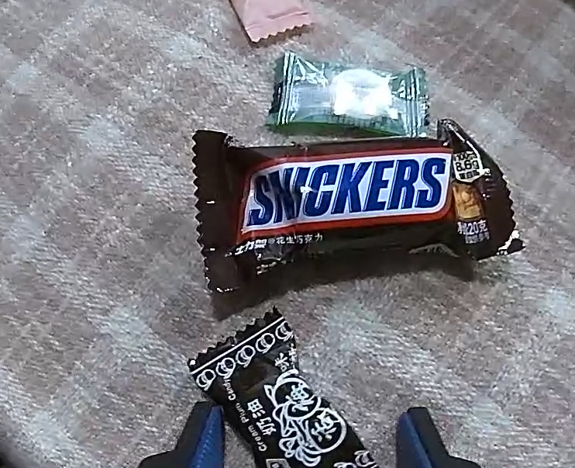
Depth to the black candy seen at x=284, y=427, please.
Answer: 11.2 cm
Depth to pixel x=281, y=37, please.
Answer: 15.1 cm
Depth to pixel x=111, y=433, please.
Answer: 12.0 cm
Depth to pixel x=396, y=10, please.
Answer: 15.5 cm
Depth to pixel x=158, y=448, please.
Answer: 11.9 cm
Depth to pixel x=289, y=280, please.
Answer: 12.9 cm
